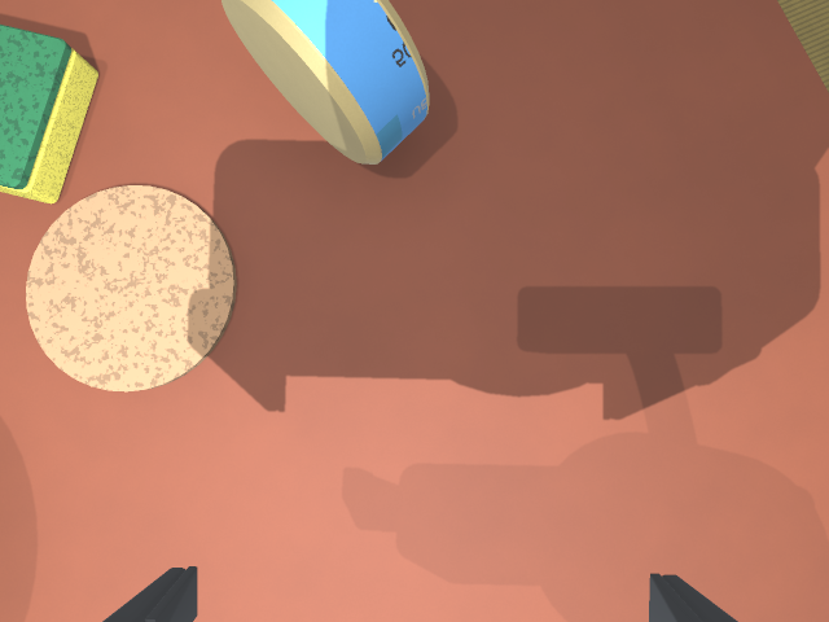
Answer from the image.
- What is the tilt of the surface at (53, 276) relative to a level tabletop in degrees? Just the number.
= 0
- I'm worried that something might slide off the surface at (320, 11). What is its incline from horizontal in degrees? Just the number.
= 14
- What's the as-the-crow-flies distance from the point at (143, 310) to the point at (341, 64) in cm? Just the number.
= 14.3
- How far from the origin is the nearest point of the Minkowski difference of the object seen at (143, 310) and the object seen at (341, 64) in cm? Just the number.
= 6.3
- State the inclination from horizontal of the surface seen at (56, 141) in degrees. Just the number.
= 90
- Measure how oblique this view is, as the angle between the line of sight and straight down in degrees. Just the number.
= 6
